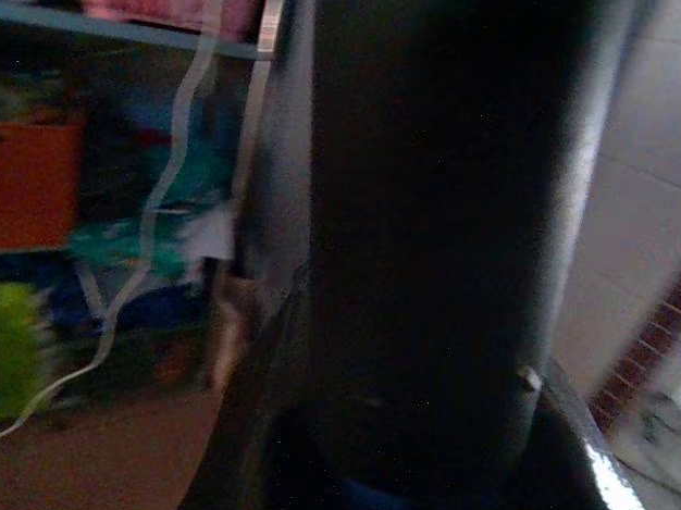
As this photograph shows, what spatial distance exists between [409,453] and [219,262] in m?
0.915

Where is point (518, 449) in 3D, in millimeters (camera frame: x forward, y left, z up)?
(60, -24, -27)

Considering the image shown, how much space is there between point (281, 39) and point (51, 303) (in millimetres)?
653

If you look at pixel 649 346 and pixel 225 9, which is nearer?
pixel 225 9

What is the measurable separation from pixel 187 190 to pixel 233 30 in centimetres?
33.2

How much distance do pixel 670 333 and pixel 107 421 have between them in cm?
122.1

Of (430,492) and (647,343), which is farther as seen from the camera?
(647,343)

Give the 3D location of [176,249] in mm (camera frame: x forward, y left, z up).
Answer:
(781, 291, 10)

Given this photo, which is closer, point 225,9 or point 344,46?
point 344,46

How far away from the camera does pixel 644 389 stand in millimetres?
940

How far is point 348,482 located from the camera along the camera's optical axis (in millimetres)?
61

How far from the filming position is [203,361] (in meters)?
1.058

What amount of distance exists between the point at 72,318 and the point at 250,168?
450 mm

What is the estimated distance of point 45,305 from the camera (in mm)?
823

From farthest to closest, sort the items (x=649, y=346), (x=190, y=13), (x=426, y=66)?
(x=649, y=346)
(x=190, y=13)
(x=426, y=66)

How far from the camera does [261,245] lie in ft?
3.255

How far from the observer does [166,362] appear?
0.988m

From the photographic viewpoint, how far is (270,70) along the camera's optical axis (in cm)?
78.9

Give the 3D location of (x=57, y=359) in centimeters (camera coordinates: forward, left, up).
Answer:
(87.5, 56.6, -20.8)

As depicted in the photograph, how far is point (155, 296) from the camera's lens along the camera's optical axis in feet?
3.018

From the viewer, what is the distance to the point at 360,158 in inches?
2.18

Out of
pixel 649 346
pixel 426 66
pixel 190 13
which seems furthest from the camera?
pixel 649 346

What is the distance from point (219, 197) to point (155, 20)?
38.6 cm
